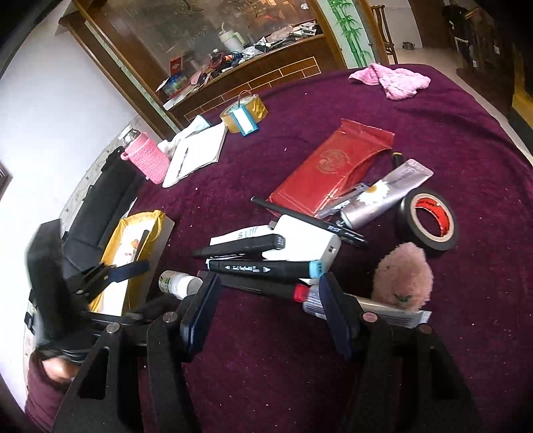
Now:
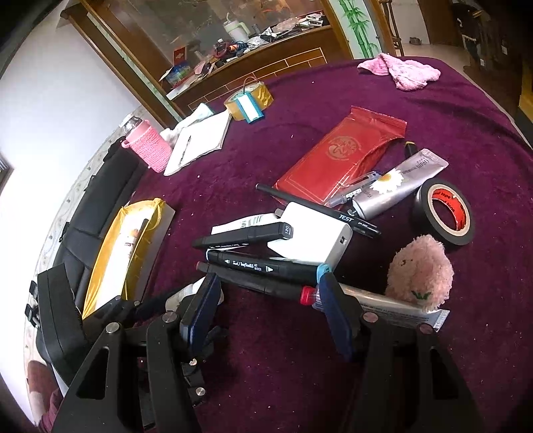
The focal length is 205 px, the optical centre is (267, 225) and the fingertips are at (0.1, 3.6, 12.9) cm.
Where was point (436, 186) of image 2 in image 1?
[420, 196]
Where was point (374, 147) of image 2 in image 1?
[362, 159]
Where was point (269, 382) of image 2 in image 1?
[266, 382]
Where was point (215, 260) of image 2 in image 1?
[215, 268]
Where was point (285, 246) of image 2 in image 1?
[278, 255]
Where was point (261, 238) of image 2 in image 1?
[256, 248]
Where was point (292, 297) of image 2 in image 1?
[287, 302]
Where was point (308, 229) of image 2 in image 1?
[299, 240]
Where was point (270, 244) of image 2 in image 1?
[264, 254]
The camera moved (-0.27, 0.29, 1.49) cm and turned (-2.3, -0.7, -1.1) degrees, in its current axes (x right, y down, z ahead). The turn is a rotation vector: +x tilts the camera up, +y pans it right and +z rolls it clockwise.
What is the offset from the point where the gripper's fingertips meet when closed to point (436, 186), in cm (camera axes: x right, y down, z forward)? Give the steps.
Same point in image 1: (420, 196)
Lens distortion: too large to triangulate
Estimated depth ~ 12.0 cm
Right of the camera ~ 13.5 cm
Down from the camera ~ -3.1 cm
Offset = (right, down, depth) - fingertips = (13.5, -3.1, 12.0) - (0.1, 3.6, 12.9) = (13.4, -6.7, -0.9) cm
Between the fingers? no
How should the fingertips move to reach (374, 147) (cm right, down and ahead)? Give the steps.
Same point in image 1: (362, 159)
Lens distortion: too large to triangulate
Estimated depth ~ 18.0 cm
Right of the camera ~ 11.1 cm
Down from the camera ~ -8.1 cm
Offset = (right, down, depth) - fingertips = (11.1, -8.1, 18.0) - (0.1, 3.6, 12.9) = (11.0, -11.7, 5.1) cm
Between the fingers? no
